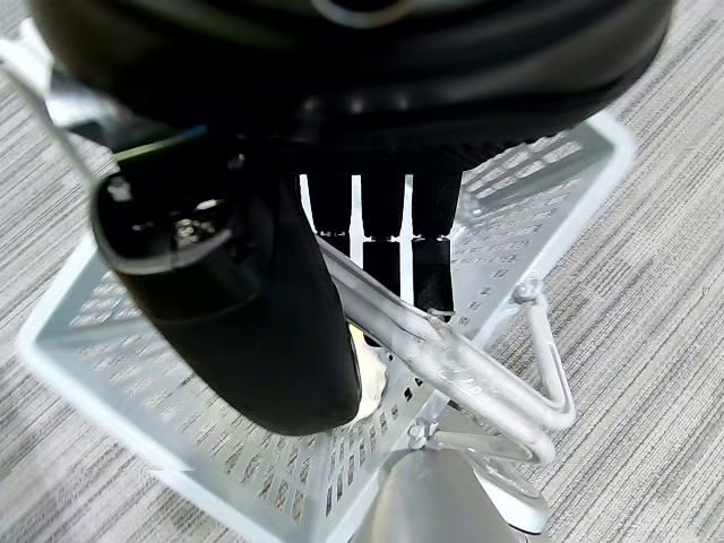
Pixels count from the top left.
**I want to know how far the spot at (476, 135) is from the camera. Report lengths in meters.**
0.062 meters.

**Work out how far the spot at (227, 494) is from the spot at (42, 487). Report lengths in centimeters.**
61.6 centimeters.

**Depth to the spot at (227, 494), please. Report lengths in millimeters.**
240 millimeters.

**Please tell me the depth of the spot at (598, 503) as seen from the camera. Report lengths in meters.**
0.509 meters.

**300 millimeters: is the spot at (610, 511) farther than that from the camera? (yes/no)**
Yes.

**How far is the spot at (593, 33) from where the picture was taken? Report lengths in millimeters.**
52 millimeters.

